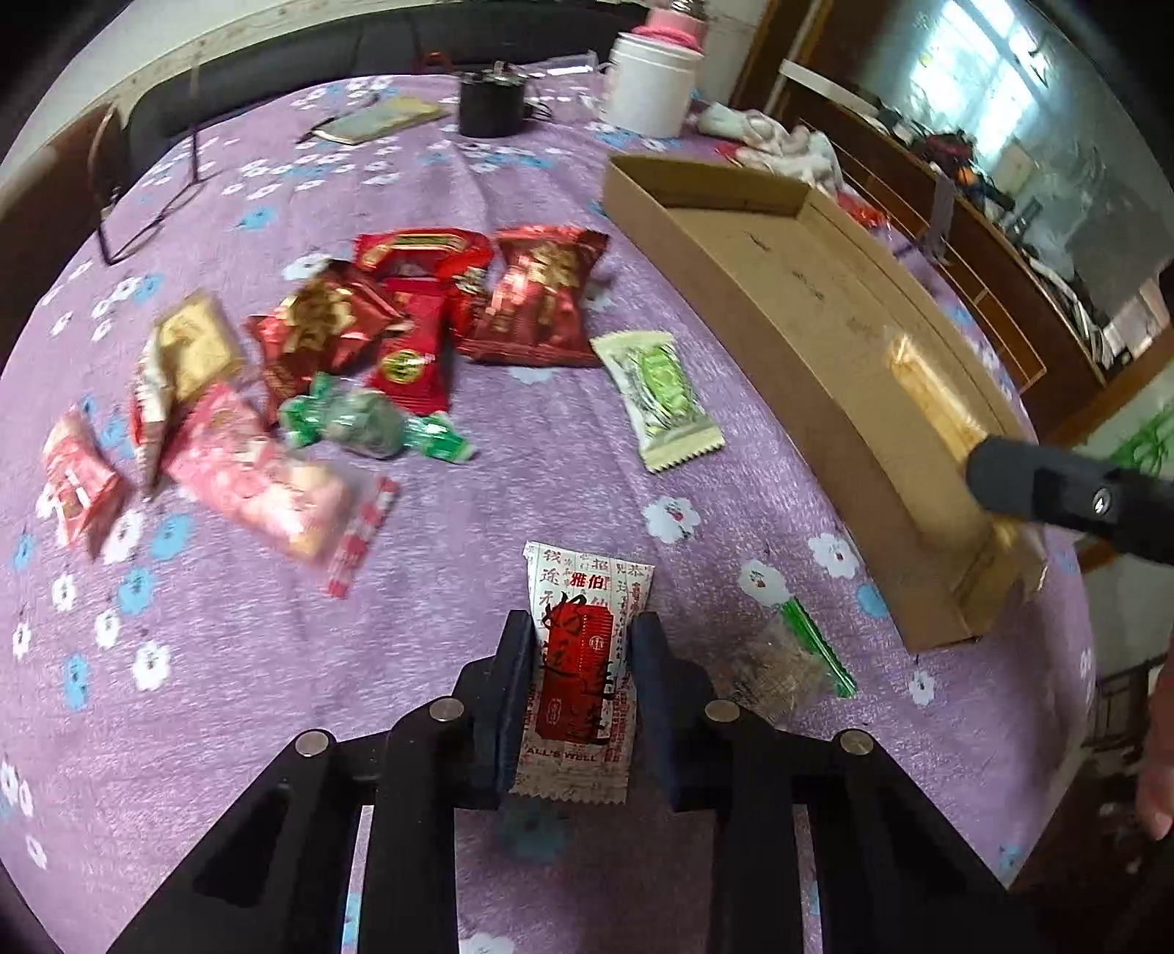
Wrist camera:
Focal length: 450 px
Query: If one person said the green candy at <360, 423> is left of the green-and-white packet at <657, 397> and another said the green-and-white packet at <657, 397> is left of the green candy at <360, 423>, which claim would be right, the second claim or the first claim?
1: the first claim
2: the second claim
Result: 1
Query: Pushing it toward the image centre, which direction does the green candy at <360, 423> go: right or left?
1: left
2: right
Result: 2
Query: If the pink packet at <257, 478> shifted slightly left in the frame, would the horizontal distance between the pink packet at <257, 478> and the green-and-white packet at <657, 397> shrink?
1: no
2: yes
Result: 1
